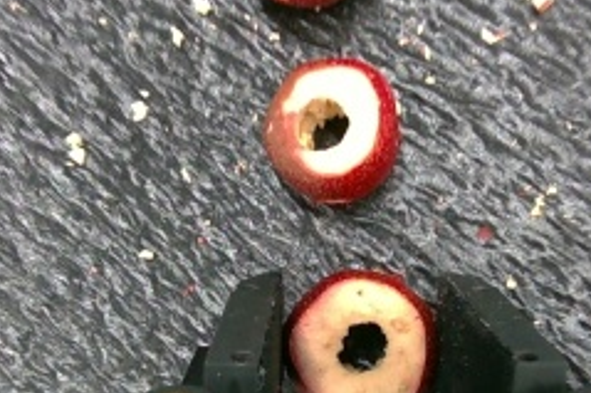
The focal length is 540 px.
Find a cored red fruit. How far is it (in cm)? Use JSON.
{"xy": [362, 349], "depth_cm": 8.6}
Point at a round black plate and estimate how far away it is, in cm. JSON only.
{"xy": [43, 166], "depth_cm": 13.1}
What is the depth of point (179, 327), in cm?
12.6
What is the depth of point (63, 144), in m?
0.132
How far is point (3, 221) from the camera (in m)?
0.129
